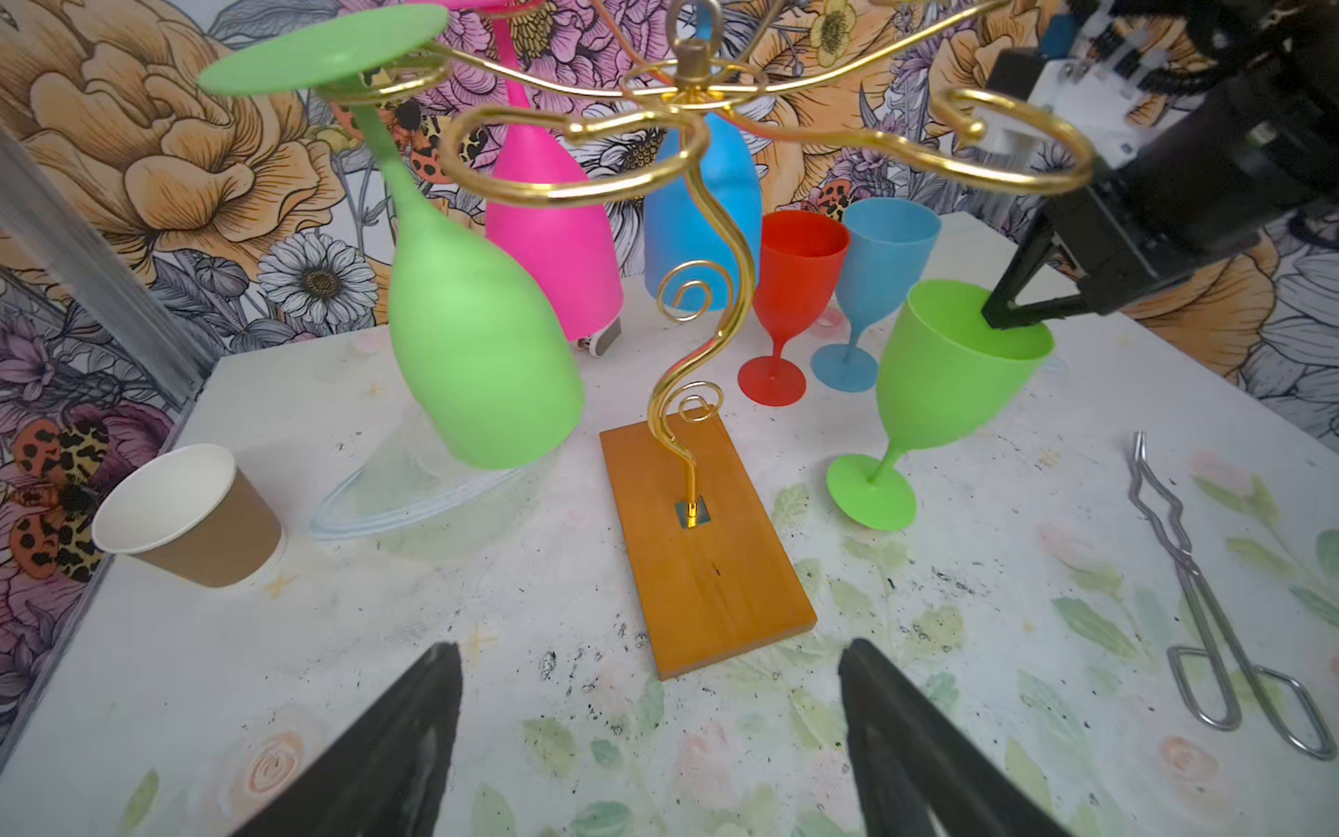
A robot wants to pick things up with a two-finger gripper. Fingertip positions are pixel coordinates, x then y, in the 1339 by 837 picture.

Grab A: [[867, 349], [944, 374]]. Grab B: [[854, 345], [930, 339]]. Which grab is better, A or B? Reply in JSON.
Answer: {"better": "B", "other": "slips"}

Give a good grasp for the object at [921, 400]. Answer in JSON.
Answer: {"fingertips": [[886, 329], [1006, 413]]}

